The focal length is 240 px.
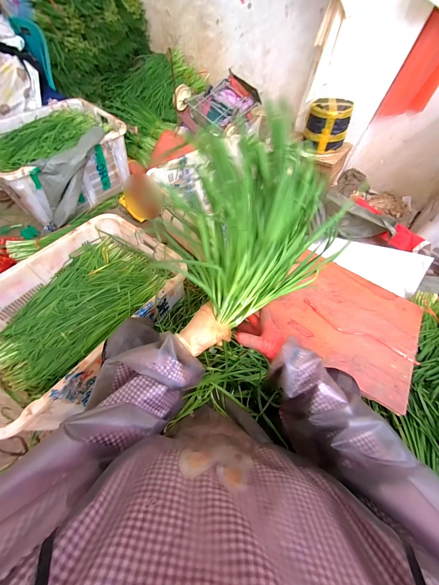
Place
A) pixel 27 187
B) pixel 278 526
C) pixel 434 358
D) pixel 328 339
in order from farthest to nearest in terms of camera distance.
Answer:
pixel 27 187 > pixel 434 358 > pixel 328 339 > pixel 278 526

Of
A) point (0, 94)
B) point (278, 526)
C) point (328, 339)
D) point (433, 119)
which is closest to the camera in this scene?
point (278, 526)

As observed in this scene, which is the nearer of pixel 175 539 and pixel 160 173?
pixel 175 539

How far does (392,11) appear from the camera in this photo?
108.3cm

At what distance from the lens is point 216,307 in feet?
1.402

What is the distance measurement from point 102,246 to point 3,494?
857 mm

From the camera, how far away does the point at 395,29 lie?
44.16 inches

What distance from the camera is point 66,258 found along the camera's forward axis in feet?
2.946

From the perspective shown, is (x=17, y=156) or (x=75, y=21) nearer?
(x=17, y=156)

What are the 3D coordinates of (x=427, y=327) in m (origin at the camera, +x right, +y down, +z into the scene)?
(0.862, 0.144, 0.986)

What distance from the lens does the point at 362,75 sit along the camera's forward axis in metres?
1.271

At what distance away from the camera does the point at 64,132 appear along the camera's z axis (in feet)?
4.058

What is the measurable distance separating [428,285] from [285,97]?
1533 millimetres

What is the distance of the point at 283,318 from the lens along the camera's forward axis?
0.720 meters

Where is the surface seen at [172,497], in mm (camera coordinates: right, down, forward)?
(-45, 197, 229)

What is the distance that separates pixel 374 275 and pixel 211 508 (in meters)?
1.325

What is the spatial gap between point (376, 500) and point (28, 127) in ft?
5.992

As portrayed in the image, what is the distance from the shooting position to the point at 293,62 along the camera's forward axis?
59.90 inches

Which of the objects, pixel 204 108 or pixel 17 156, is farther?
pixel 204 108

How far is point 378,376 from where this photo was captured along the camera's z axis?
0.661 m

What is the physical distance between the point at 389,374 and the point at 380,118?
164.5 centimetres

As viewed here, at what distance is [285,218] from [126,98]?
2.055 metres

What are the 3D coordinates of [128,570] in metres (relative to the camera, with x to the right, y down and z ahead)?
(-0.066, 0.202, 0.173)
